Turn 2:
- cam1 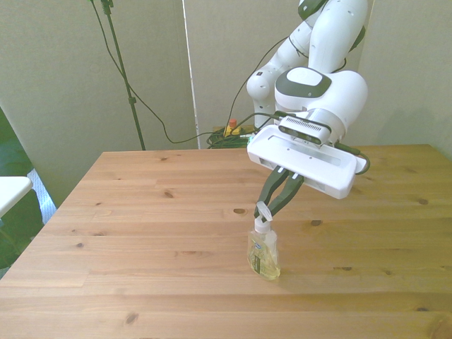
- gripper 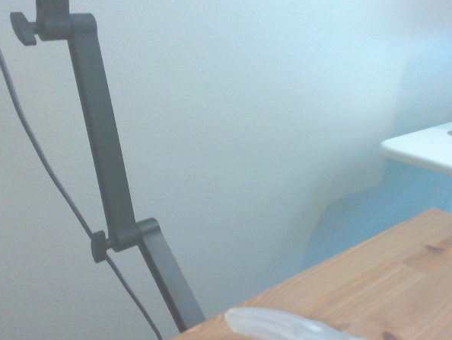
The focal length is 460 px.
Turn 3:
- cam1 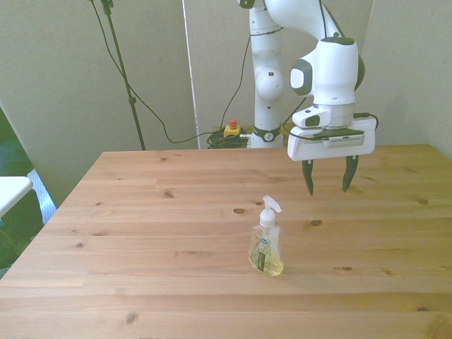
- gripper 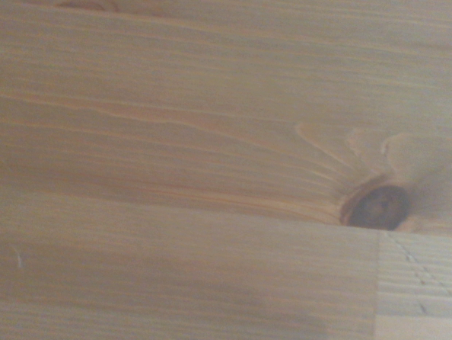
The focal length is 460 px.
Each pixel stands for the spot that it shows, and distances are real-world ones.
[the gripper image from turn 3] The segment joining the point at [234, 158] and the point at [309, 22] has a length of 7.1 centimeters.
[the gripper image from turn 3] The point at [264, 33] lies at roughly 20.9 centimeters from the camera.
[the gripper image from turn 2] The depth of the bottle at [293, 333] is 41.3 centimeters.
